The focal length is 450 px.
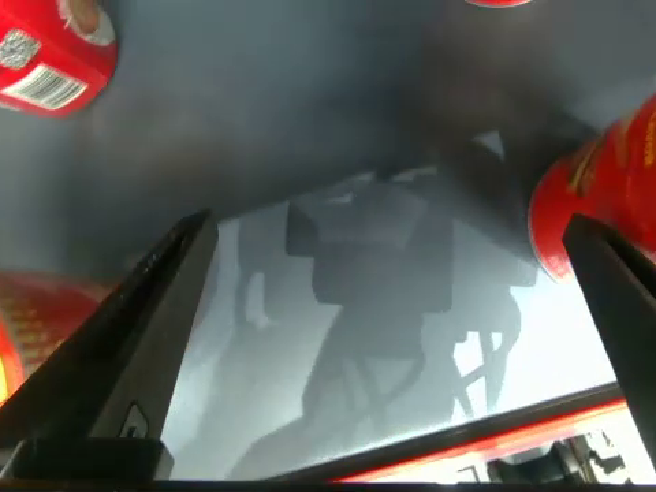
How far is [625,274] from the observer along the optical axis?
0.305ft

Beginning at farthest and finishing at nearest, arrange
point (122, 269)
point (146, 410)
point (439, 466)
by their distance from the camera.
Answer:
point (122, 269) > point (439, 466) > point (146, 410)

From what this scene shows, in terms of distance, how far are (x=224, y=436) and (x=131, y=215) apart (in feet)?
0.384

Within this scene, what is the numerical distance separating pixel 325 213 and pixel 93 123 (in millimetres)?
130

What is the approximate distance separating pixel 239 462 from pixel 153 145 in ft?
0.524

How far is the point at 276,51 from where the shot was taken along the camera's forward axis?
0.220 m

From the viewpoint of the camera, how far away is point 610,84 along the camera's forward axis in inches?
7.76

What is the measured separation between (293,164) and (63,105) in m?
0.119

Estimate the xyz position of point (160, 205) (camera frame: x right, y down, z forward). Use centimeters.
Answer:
(-8.2, -2.0, 22.5)

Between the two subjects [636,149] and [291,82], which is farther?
[291,82]

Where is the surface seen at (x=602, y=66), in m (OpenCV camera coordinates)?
(0.126, -0.083, 0.198)

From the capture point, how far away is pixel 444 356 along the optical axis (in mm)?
199

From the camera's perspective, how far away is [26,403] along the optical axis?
74 mm

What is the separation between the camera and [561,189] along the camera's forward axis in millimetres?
156

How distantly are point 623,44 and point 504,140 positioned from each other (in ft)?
0.235

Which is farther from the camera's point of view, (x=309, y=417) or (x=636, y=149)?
(x=309, y=417)

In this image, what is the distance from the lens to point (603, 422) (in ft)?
0.590

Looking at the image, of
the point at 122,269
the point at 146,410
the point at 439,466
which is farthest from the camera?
the point at 122,269

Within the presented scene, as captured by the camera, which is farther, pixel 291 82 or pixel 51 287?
pixel 291 82

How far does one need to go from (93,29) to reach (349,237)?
15.5 cm

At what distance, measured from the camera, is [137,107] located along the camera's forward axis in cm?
23.1

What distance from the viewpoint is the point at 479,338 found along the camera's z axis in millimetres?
197

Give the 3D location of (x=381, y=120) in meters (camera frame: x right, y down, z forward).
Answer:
(0.026, -0.059, 0.210)
